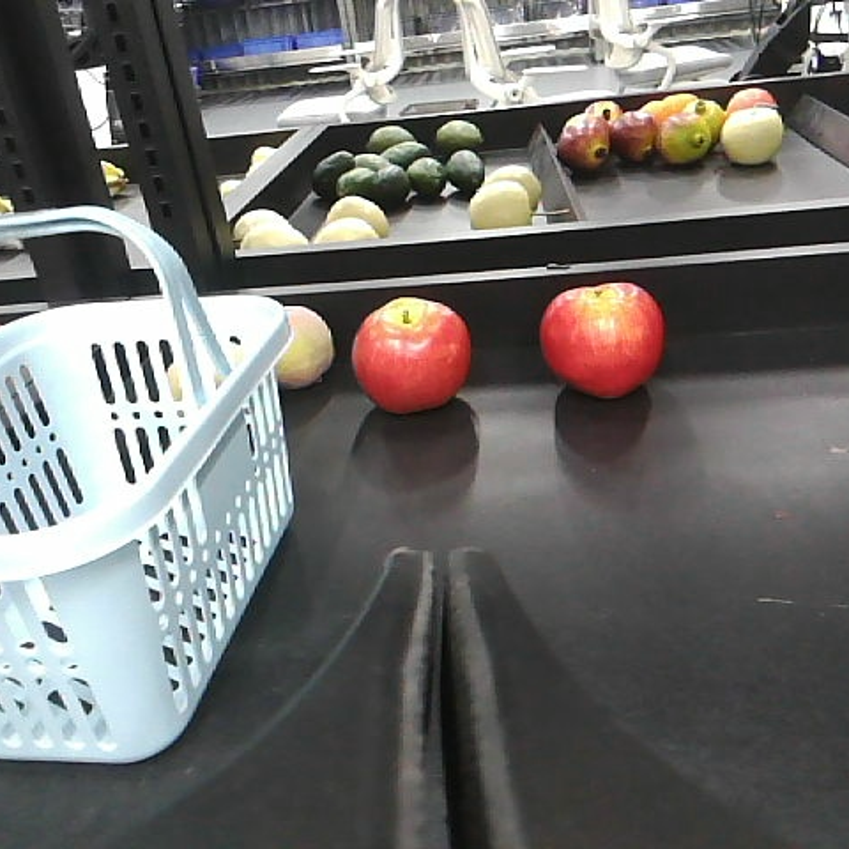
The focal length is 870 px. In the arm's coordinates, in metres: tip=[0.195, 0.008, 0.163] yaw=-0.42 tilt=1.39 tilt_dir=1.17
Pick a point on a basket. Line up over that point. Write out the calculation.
Basket: at (4, 556)
Going straight down, the gripper lands: below the image
Error right in the image ≈ -0.176 m
Error up in the image ≈ 0.172 m
Image right, in the arm's axes = (cos(yaw), sin(yaw)) = (cos(-0.42), sin(-0.42)) = (0.913, -0.408)
Image up, in the arm's axes = (-sin(yaw), cos(yaw)) = (0.408, 0.913)
Move = error right × image right + error up × image up = -0.176 × (0.913, -0.408) + 0.172 × (0.408, 0.913) = (-0.091, 0.229) m
Goal = tip + move = (0.195, 0.008) + (-0.091, 0.229) = (0.104, 0.237) m
Distance to move = √((-0.091)² + 0.229²) = 0.246 m
Lined up before moving (within 0.02 m)? 0.246 ≥ 0.02, so no
